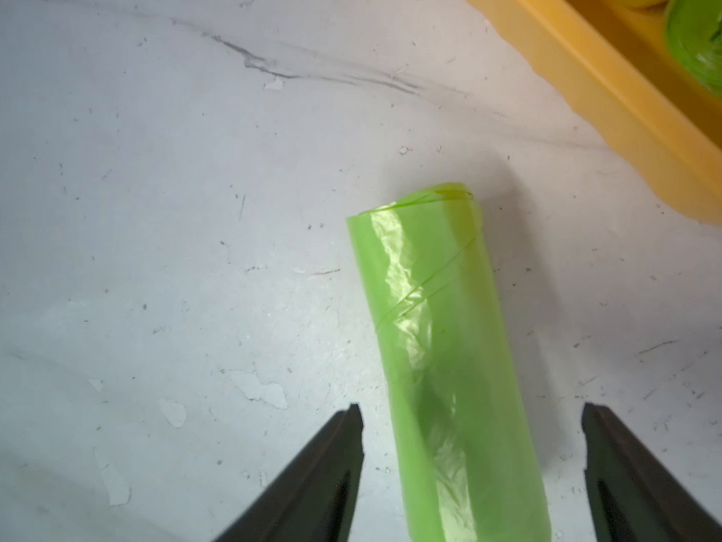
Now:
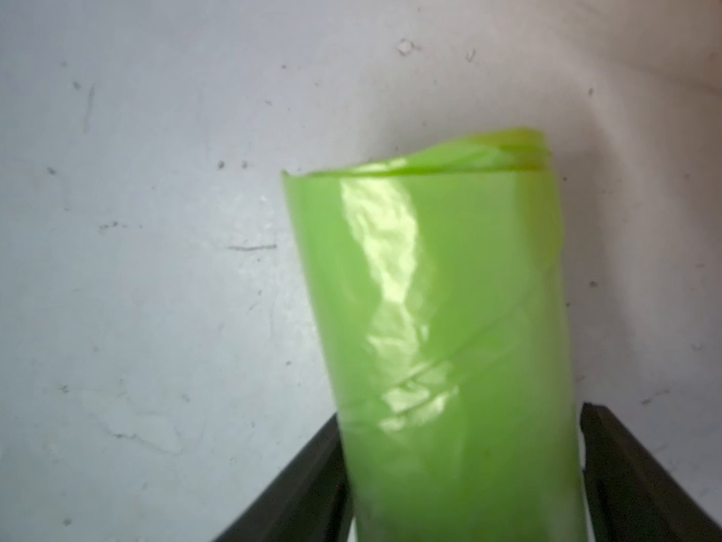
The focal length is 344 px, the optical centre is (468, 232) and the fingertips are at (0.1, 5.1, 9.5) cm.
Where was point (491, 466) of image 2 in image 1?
[446, 338]
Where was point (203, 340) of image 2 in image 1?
[300, 332]
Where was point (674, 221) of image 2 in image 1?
[572, 224]
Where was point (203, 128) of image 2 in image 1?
[299, 209]
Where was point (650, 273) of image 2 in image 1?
[563, 258]
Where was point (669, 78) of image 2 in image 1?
[552, 143]
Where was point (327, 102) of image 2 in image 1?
[364, 185]
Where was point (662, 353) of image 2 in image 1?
[581, 310]
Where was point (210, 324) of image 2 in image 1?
[304, 321]
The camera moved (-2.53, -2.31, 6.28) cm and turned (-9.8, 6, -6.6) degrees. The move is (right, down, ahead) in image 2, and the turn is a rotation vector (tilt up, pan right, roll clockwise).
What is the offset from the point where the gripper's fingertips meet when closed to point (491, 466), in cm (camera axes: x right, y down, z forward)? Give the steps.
In image 1: (446, 338)
Lens distortion: small
Without the rotation = (446, 338) rotated by (9.8, -6, 6.6) degrees = (402, 272)
Shift in y = 272 - 466 = -194 px
Pixels from centre = 272 - 232 = 40 px
Depth = (focal length × move down - pixels from centre × move ahead) / shift = (344 × (-2.31) - 40 × 6.28) / (-194) = (-794.64 - 251.2) / (-194) = -1045.84 / (-194) = 5.4 cm
Right of the camera ≈ 0.4 cm
Down from the camera ≈ 3.4 cm
From the fingertips = (right, down, depth) - fingertips = (0.4, 3.4, 5.4) - (0.1, 5.1, 9.5) = (0.3, -1.7, -4.1) cm
Would closing now pinch that exact spot? no
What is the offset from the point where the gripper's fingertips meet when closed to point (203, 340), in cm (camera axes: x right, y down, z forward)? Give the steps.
In image 1: (300, 332)
Lens distortion: small
Without the rotation = (300, 332) rotated by (9.8, -6, 6.6) degrees = (251, 252)
Shift in y = 252 - 340 = -88 px
Pixels from centre = 252 - 232 = 20 px
Depth = (focal length × move down - pixels from centre × move ahead) / shift = (344 × (-2.31) - 20 × 6.28) / (-88) = (-794.64 - 125.6) / (-88) = -920.24 / (-88) = 10.5 cm
Right of the camera ≈ -8.1 cm
Down from the camera ≈ 3.1 cm
From the fingertips = (right, down, depth) - fingertips = (-8.1, 3.1, 10.5) - (0.1, 5.1, 9.5) = (-8.2, -2.0, 1.0) cm
Would closing now pinch that exact spot? no
